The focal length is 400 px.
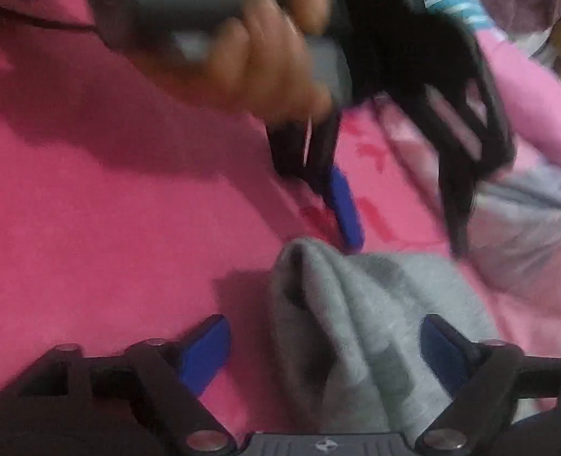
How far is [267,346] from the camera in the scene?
0.518ft

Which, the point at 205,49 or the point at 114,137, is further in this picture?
the point at 114,137

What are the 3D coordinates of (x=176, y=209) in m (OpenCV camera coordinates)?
(-0.042, -0.007, 0.162)

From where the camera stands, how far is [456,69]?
0.167m

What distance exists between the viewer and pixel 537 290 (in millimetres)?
425

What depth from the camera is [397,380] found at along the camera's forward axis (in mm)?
123

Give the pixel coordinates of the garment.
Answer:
(363,321)

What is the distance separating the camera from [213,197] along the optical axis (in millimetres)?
185

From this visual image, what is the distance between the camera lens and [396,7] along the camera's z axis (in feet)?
0.551

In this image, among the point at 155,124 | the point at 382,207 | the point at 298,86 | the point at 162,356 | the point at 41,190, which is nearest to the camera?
the point at 162,356

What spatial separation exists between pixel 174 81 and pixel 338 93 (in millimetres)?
81

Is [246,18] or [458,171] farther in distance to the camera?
[458,171]

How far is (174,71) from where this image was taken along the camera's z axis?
0.124 metres

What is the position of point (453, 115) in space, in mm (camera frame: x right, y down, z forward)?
(86, -57, 188)

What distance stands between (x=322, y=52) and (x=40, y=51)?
0.126m

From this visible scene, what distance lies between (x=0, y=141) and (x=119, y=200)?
0.050 metres

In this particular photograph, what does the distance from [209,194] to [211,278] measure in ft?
0.146

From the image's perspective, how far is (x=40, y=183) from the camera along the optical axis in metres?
0.119
